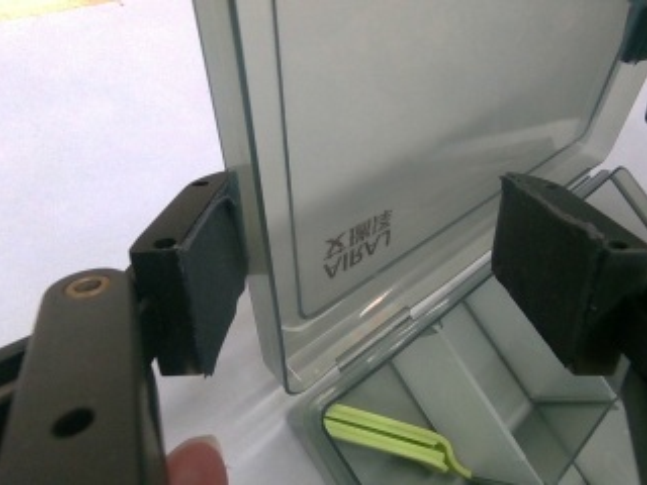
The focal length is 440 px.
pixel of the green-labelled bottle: not visible
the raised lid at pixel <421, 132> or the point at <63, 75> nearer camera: the raised lid at pixel <421, 132>
